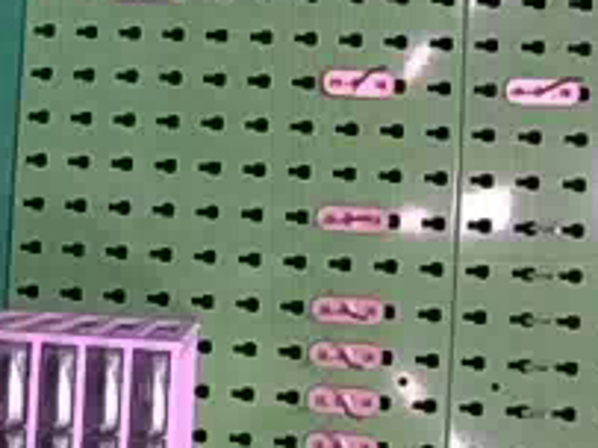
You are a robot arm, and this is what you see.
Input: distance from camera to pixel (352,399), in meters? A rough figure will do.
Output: 0.71 m.
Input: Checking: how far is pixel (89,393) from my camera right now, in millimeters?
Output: 548 mm.
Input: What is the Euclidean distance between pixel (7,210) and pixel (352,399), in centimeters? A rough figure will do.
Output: 44 cm.
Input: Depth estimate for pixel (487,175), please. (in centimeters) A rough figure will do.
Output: 73 cm.
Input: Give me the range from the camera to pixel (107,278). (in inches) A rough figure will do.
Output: 27 in.
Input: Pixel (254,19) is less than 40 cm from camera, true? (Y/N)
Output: N.
